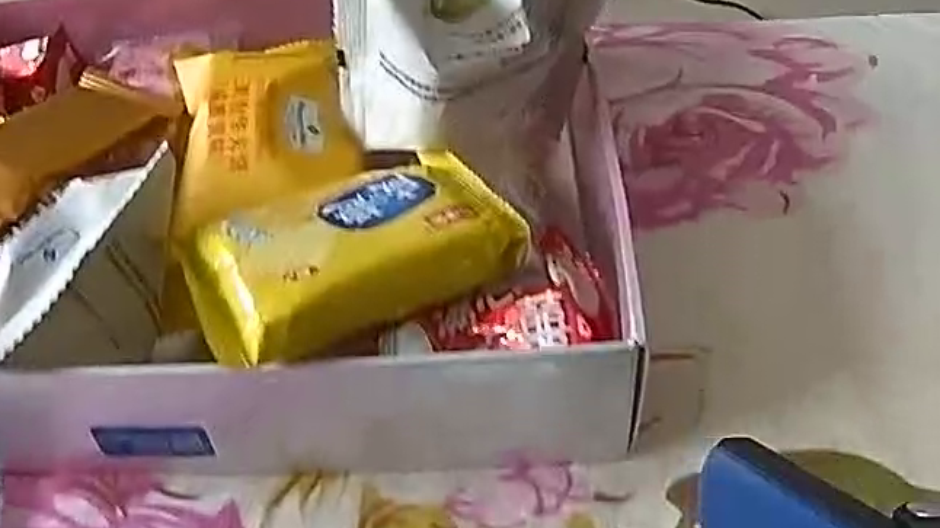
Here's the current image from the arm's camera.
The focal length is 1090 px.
> Measure the white packet located at <456, 60> to the yellow packet located at <310, 271>, straight line. Report lengths in centimeters.
7.5
> Quick question, how long is the yellow packet located at <310, 271>? Report lengths in centimeters.
8.6
